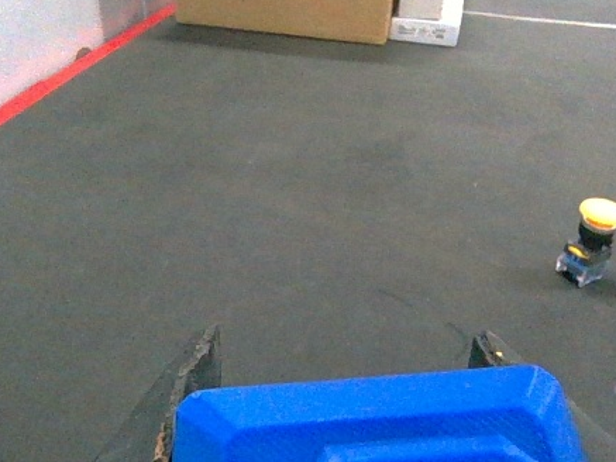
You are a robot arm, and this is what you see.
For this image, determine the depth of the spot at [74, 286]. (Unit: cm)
That's 51.6 cm.
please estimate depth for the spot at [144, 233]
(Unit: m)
0.588 m or so.
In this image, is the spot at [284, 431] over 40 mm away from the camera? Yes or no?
Yes.
